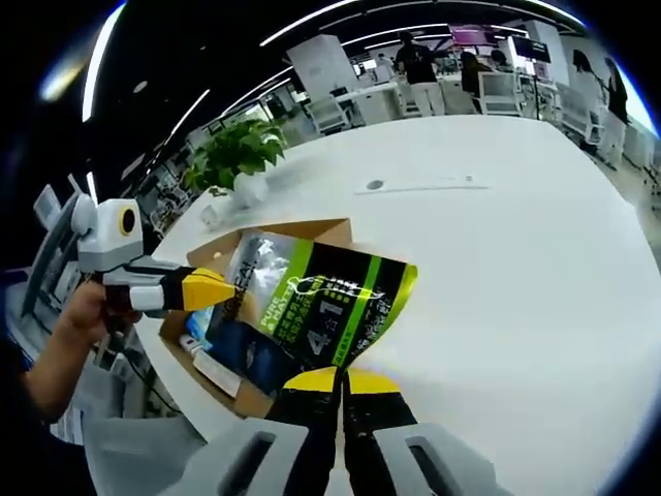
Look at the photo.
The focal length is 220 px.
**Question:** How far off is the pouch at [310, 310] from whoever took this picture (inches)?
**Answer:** 5.5

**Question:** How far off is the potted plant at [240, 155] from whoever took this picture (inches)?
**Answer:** 21.7

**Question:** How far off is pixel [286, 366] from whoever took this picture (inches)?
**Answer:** 5.5

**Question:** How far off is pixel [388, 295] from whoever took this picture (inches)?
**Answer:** 4.8

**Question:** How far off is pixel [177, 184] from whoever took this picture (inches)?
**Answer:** 169.0

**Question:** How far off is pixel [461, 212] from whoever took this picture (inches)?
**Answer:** 12.8

